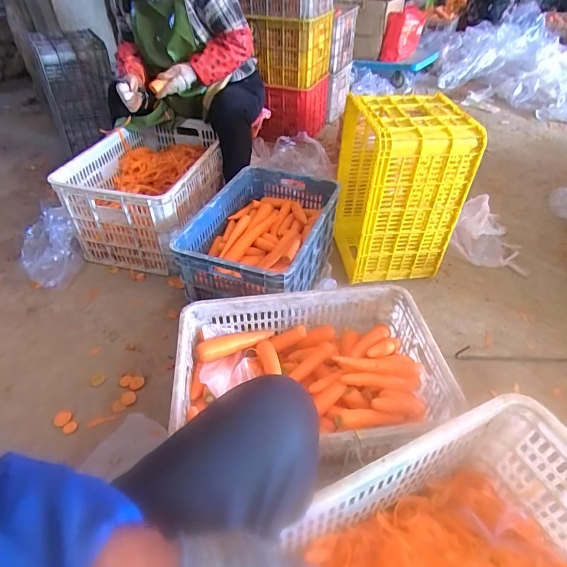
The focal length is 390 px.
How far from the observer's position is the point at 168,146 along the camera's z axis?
163.3cm

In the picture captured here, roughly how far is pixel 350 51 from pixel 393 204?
1544mm

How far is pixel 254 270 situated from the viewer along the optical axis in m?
0.984

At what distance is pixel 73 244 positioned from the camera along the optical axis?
1.397 metres

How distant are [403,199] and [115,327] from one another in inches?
37.06

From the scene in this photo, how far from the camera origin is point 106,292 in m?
1.292

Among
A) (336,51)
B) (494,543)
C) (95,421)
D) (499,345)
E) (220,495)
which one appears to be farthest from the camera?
(336,51)

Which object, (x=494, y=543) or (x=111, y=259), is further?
(x=111, y=259)

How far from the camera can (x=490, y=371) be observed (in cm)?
110.1

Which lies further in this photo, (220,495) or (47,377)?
(47,377)

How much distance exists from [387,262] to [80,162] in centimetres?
113.1

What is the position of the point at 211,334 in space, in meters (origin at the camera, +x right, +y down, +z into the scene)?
(-0.171, 0.121, 0.914)

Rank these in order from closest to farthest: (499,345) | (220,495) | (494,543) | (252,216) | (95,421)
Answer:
(220,495)
(494,543)
(95,421)
(499,345)
(252,216)

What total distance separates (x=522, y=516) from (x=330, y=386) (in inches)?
16.41

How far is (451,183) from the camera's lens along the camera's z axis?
1.108 m

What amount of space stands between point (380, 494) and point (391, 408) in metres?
0.175

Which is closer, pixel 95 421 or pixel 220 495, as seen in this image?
pixel 220 495

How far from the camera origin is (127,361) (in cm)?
108.2

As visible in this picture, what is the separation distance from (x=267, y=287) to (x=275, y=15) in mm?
1486

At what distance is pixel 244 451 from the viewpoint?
0.402 m

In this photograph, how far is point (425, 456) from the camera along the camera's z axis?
0.637 metres

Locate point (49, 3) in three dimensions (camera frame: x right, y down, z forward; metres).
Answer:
(-1.203, -1.441, 1.984)

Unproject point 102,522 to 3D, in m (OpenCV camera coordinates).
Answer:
(-0.139, 0.184, 0.297)
